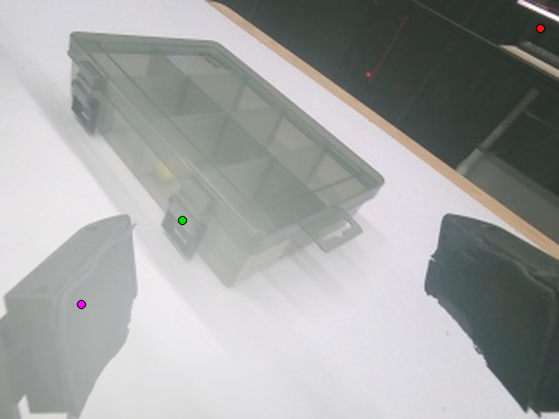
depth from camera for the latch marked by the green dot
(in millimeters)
around 193 mm

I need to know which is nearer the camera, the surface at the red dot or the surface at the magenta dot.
the surface at the magenta dot

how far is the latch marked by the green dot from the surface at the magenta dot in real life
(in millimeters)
around 131 mm

